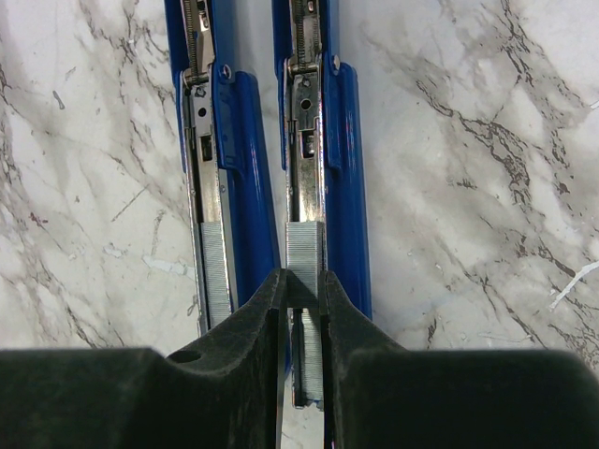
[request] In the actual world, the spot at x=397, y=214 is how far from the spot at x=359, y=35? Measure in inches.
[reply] about 3.2in
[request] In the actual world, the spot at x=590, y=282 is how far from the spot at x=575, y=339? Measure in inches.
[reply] about 0.9in
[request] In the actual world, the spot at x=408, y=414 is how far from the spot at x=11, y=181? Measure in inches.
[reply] about 11.4in
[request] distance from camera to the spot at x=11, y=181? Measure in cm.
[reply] about 25.3cm
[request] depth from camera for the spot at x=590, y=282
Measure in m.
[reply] about 0.151m
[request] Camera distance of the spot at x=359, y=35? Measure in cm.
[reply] about 17.8cm
